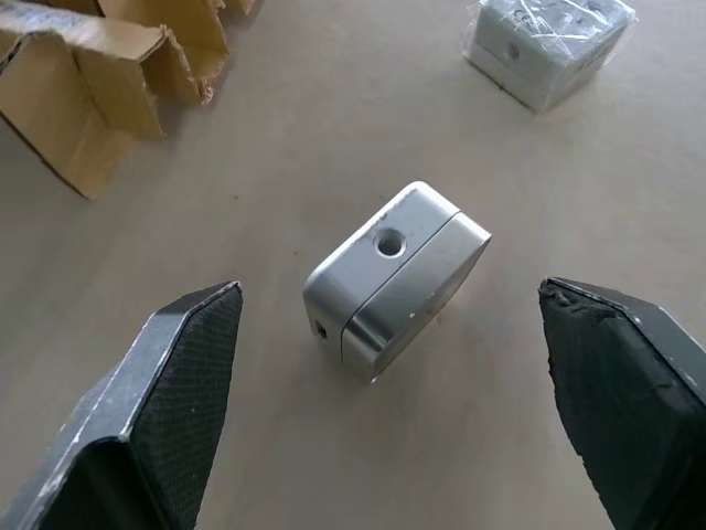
In camera coordinates, the surface at (x=118, y=299) has a depth of 13.4 cm.
Between the surface at (x=473, y=20) and the surface at (x=73, y=156), the one lying at greater depth is the surface at (x=473, y=20).
The depth of the surface at (x=367, y=432) is 11.9 cm.
In camera coordinates, the surface at (x=41, y=250) has a depth of 13.9 cm.
Relative to the camera, the surface at (x=482, y=463) sits at a depth of 11.4 cm.
The depth of the surface at (x=687, y=186) is 16.2 cm.
